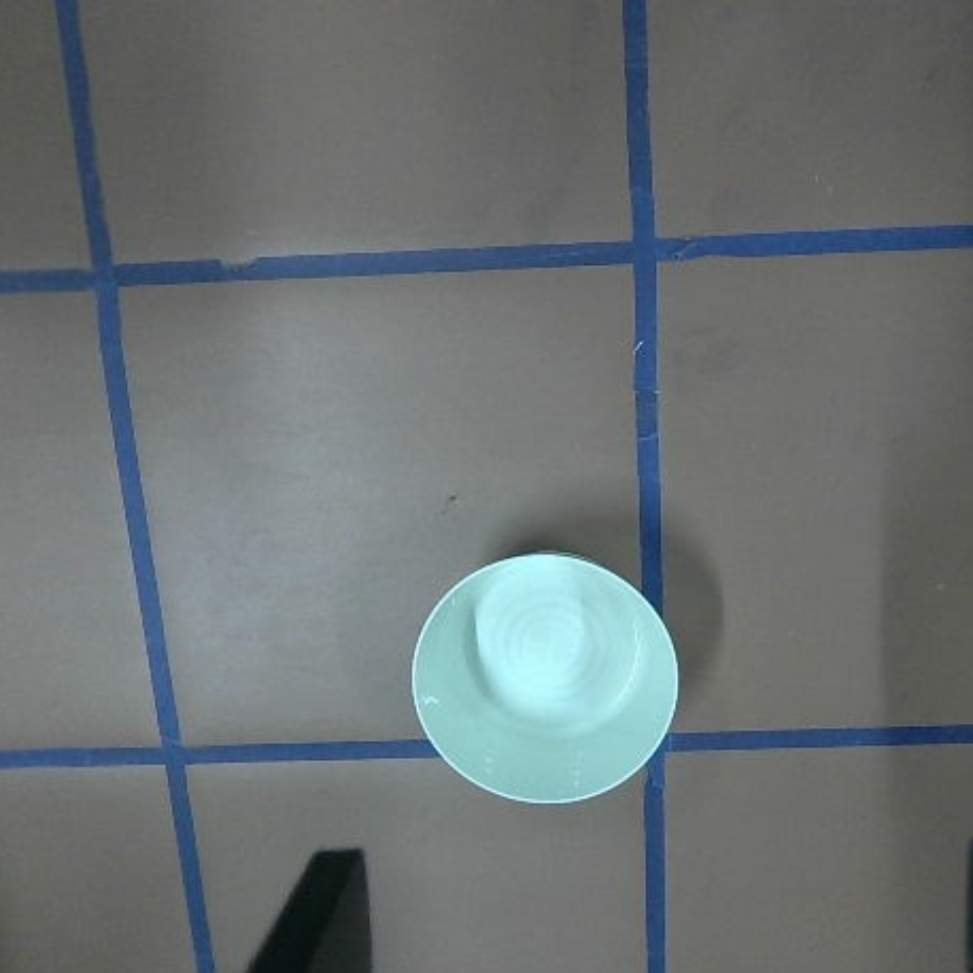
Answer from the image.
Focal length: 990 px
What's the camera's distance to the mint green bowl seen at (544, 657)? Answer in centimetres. It's 48.2 centimetres away.
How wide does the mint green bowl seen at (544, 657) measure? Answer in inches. Looks like 4.7 inches.
